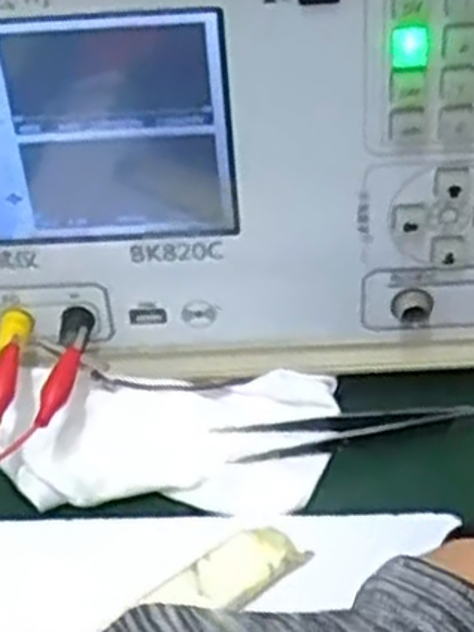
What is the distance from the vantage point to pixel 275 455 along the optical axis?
40.4cm

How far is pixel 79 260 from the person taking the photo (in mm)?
407

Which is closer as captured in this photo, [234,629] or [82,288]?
[234,629]

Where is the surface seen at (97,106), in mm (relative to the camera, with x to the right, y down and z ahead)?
(-49, -74, 368)

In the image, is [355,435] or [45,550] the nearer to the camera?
[45,550]

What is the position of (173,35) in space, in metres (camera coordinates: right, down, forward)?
(-0.021, -0.094, 0.350)

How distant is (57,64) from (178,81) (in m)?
0.042

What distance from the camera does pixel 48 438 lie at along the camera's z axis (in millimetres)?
409

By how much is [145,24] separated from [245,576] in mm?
185

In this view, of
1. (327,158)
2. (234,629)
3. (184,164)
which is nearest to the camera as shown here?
(234,629)

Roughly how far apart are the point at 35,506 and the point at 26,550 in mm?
30

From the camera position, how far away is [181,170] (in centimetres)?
38.4

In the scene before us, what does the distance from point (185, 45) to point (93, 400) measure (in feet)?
0.471

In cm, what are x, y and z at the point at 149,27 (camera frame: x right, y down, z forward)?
(-2.9, -9.6, 34.7)

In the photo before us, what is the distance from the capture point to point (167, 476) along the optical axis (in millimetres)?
401

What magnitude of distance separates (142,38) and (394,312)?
149mm

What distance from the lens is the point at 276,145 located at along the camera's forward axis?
48.5 cm

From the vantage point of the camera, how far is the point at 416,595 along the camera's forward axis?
288 millimetres

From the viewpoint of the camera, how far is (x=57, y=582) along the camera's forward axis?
0.358 meters

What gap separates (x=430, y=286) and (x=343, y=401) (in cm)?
5.7

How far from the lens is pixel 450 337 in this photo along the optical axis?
0.426 metres

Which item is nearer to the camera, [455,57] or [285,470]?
[455,57]

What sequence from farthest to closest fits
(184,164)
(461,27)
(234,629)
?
1. (184,164)
2. (461,27)
3. (234,629)
